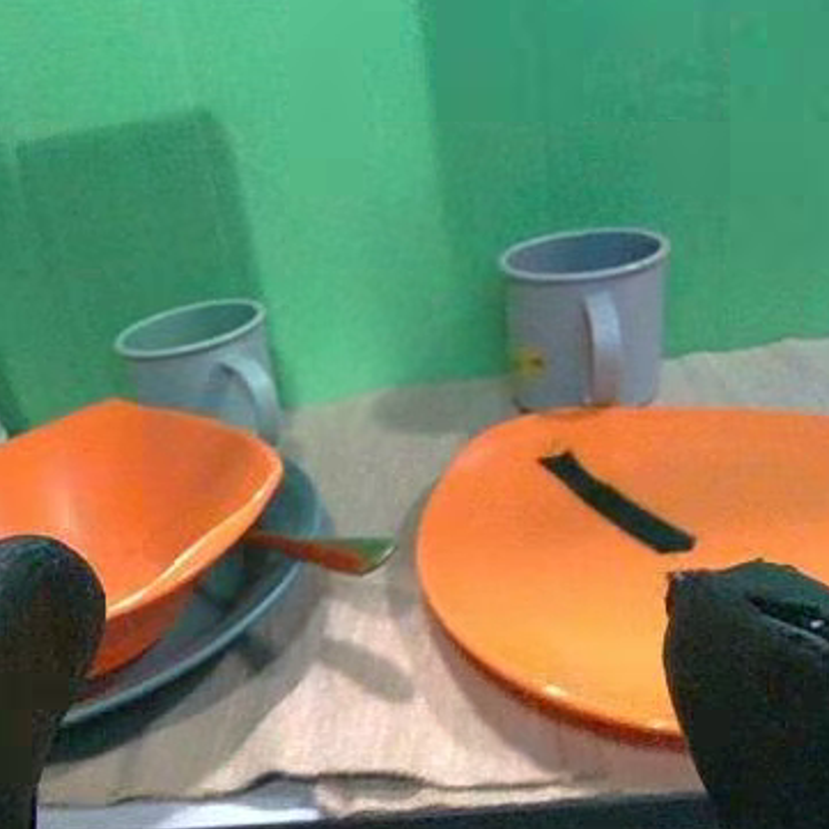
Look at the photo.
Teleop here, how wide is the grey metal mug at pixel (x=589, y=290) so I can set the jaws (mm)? Around 78mm
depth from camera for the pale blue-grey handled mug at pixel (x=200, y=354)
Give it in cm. Around 46.7cm
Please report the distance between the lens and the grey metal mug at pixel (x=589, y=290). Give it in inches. Around 17.6in
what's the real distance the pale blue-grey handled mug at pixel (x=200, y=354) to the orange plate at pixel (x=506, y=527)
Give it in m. Around 0.176m
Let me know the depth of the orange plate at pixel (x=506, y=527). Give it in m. Around 0.395m
